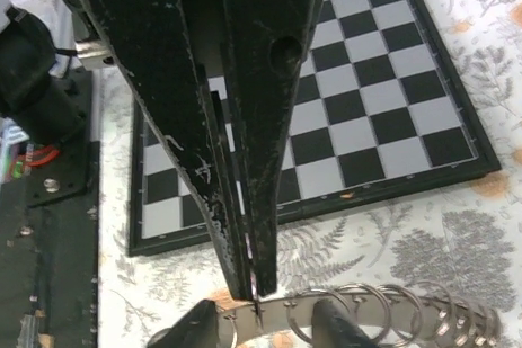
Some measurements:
[request] how far forward must the claw go to be level with the chessboard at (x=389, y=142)
[reply] About 25.3 cm
[request] How much lateral travel brings the tool tip in line with the chessboard?
[reply] 10.5 cm to the right
